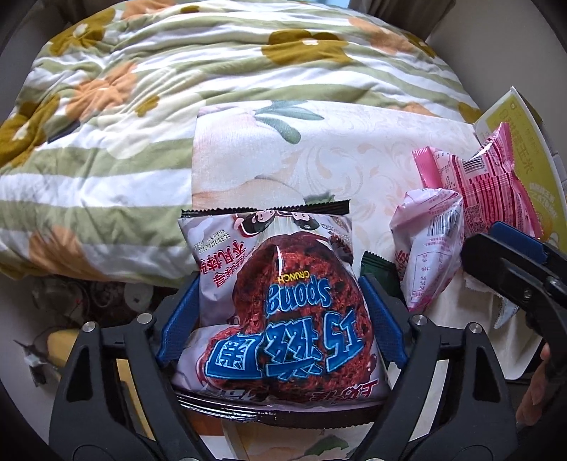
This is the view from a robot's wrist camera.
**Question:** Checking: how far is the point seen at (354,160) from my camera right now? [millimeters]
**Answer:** That's 184 millimetres.

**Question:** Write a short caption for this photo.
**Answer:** Gripper holding a snack bag

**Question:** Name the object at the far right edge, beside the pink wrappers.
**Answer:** A yellow-green box

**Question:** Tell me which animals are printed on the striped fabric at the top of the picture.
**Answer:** The striped fabric is printed with flowers, not animals.

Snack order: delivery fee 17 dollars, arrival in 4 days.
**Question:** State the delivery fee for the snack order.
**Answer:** 17 dollars

